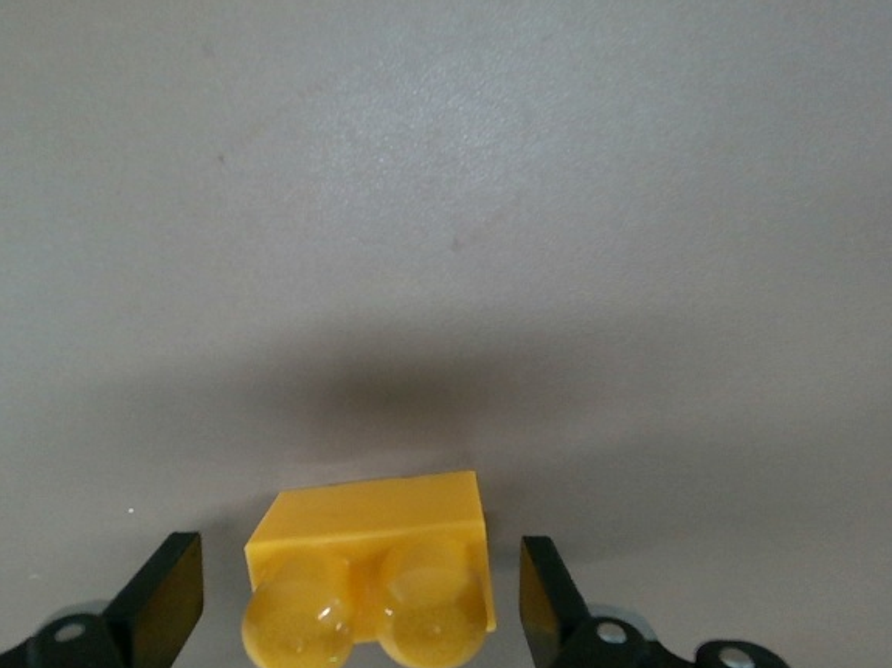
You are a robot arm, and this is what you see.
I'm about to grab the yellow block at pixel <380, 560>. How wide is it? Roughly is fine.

57 mm, roughly.

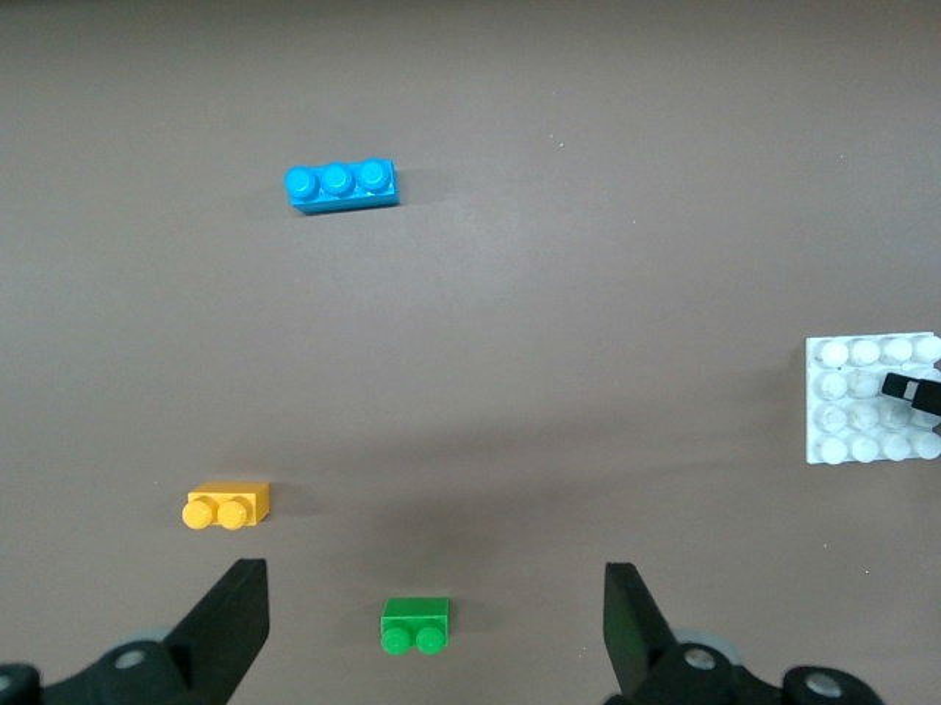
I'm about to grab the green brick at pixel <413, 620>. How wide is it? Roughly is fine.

62 mm, roughly.

